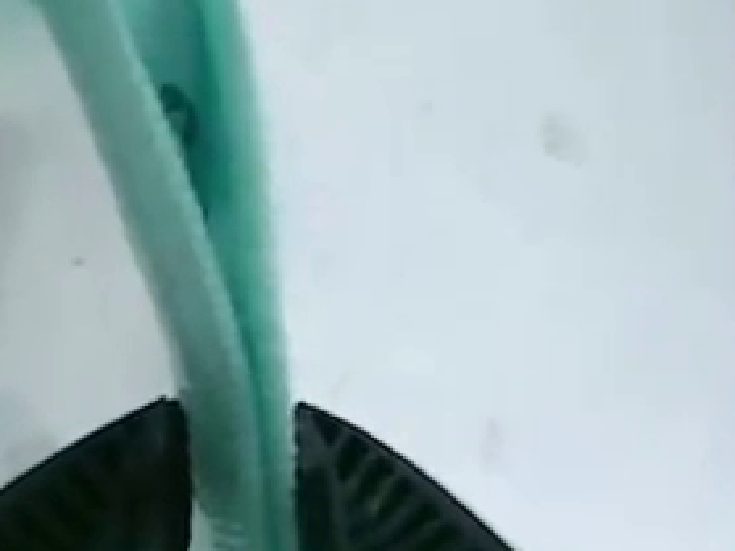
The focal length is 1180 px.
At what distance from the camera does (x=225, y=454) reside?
13.8cm

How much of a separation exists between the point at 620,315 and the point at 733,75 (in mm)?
97

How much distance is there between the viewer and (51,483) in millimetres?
121

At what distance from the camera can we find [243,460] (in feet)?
0.452

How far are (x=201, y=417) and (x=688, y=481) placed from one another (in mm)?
341

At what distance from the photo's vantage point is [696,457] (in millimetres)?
447

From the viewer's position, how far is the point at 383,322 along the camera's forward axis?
357 millimetres

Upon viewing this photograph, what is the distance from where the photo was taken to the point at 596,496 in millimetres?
420

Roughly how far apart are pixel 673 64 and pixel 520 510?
16.0 cm

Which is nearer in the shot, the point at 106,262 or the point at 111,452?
the point at 111,452

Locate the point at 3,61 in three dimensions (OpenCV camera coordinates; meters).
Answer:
(-0.088, -0.052, 0.282)

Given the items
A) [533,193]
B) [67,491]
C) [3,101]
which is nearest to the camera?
[67,491]

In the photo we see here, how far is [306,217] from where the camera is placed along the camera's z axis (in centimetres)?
33.4

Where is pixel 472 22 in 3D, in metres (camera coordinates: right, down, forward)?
(0.032, -0.077, 0.362)

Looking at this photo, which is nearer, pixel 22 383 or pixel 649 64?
pixel 22 383

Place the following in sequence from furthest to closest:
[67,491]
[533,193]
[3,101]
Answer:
[533,193] > [3,101] > [67,491]

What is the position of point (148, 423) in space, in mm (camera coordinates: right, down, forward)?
(-25, 17, 134)

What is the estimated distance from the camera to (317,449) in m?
0.132

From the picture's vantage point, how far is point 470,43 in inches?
14.26

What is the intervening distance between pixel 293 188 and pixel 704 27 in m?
0.177

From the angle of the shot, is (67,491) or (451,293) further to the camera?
(451,293)

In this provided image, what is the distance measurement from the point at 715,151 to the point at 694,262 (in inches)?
1.58

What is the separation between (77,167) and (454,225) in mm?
123
